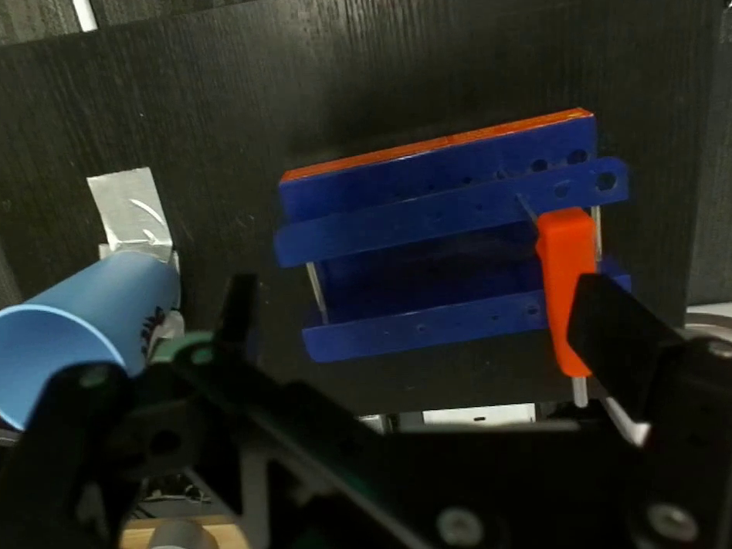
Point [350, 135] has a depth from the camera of 35.9 centimeters.
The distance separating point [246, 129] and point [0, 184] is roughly 18.0 centimeters.
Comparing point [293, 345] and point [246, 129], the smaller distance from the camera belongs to point [246, 129].
